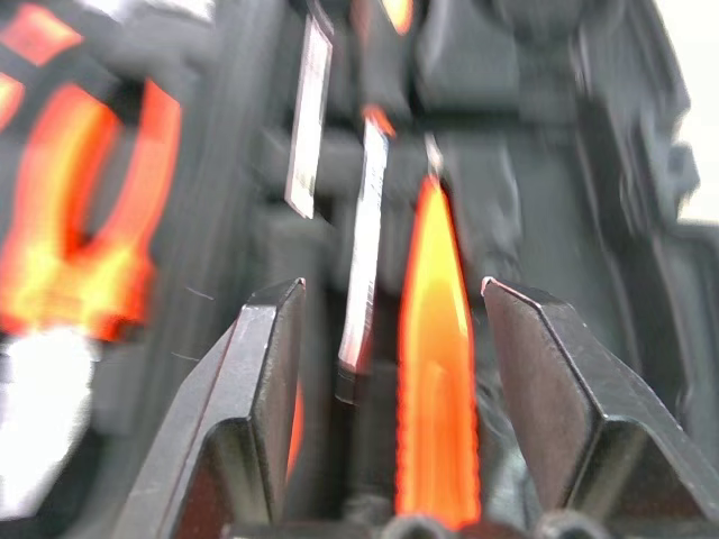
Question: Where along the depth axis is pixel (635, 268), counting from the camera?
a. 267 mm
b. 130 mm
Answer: b

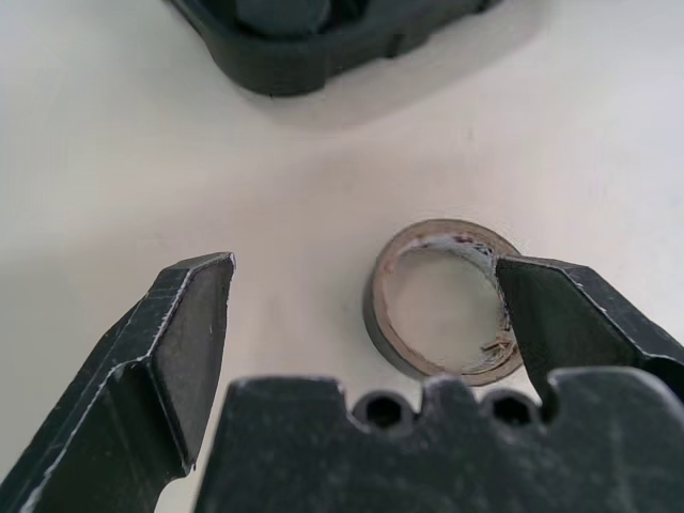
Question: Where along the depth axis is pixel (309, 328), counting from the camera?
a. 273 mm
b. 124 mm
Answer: b

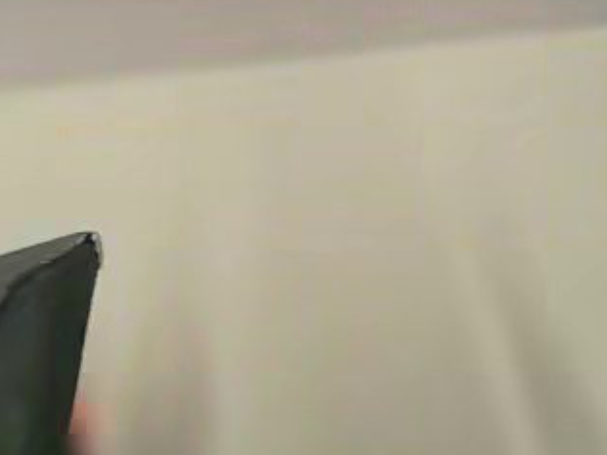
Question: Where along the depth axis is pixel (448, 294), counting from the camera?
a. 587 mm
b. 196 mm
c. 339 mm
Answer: b

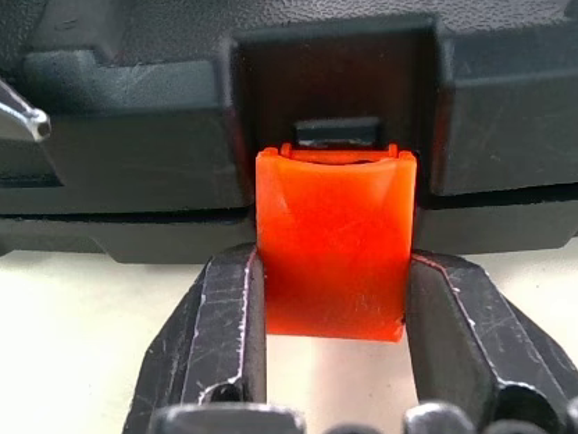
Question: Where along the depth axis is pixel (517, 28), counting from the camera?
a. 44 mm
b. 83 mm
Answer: b

